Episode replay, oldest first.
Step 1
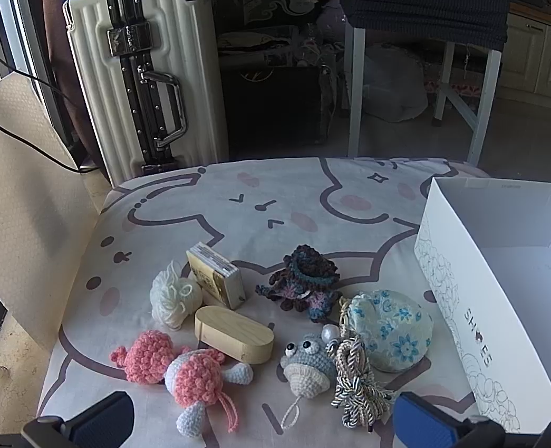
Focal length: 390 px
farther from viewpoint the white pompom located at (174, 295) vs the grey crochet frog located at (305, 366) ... The white pompom
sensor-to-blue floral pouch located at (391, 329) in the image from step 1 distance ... 15 inches
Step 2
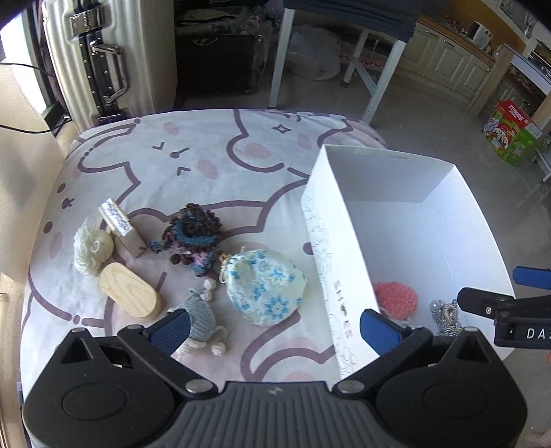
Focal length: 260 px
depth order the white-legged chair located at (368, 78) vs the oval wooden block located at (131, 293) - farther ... The white-legged chair
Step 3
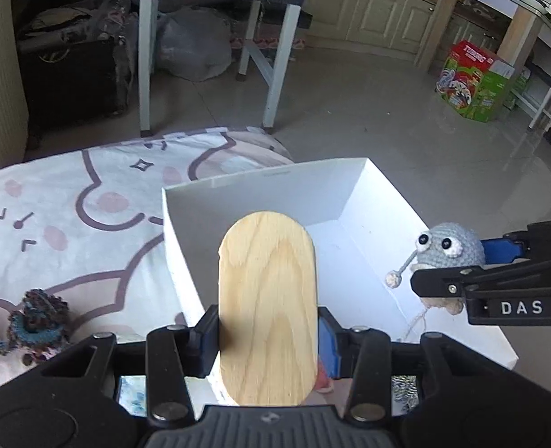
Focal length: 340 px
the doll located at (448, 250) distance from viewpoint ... 8 inches
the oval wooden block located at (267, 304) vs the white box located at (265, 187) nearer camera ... The oval wooden block
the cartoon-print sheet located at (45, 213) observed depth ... 16 inches
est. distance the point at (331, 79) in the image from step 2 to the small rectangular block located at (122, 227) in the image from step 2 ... 46 inches
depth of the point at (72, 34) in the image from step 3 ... 26 inches
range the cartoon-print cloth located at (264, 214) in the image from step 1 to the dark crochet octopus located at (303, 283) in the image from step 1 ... 8 inches
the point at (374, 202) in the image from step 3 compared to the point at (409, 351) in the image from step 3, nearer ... The point at (409, 351) in the image from step 3
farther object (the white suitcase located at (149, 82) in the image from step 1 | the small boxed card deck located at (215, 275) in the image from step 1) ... The white suitcase
